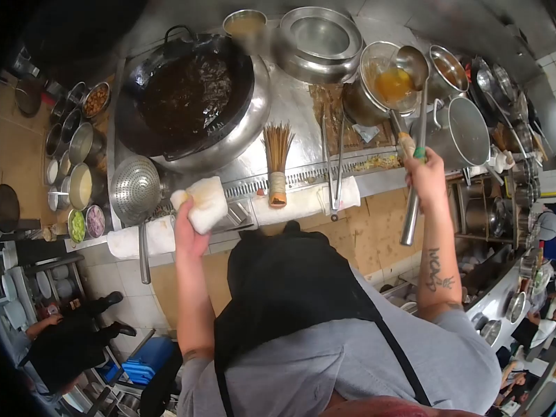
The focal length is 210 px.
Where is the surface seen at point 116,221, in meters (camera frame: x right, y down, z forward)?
(-0.587, 0.047, 0.607)

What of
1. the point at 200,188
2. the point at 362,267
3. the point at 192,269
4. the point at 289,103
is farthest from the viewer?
the point at 362,267

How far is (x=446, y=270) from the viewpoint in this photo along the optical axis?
0.935 feet

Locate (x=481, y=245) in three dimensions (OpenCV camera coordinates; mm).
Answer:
(1865, 357, 1273)

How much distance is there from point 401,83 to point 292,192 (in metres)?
0.52

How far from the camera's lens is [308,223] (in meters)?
1.38

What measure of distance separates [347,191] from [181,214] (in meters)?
0.49

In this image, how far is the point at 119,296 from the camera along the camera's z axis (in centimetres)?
119.9

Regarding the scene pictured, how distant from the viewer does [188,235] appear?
0.41 meters

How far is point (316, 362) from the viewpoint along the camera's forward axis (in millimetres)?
181

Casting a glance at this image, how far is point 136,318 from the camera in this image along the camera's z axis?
4.010 ft

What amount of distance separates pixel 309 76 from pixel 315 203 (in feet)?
1.60

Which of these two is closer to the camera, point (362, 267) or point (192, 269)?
point (192, 269)

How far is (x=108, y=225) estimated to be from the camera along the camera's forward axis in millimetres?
596

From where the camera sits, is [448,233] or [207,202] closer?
[448,233]

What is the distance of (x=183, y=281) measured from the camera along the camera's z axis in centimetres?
38.5

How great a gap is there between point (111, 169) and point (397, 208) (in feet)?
5.91

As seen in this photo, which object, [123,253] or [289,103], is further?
[289,103]

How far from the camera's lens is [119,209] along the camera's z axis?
0.61 metres

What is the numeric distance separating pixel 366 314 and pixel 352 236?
122.9cm

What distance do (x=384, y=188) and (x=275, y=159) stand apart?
412 millimetres

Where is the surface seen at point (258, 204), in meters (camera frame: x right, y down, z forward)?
(-0.059, -0.010, 0.640)

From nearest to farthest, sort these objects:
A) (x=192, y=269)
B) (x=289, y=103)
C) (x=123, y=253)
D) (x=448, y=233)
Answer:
1. (x=448, y=233)
2. (x=192, y=269)
3. (x=123, y=253)
4. (x=289, y=103)
